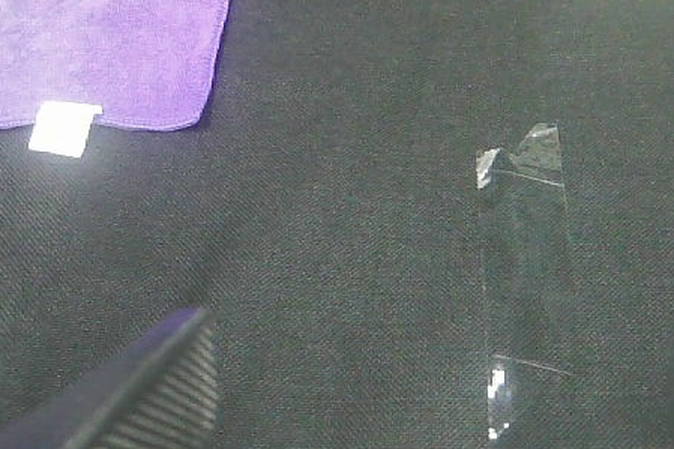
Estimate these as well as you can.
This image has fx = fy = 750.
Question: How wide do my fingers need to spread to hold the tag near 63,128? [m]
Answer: 0.028 meters

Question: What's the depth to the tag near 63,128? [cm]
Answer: 38.3 centimeters

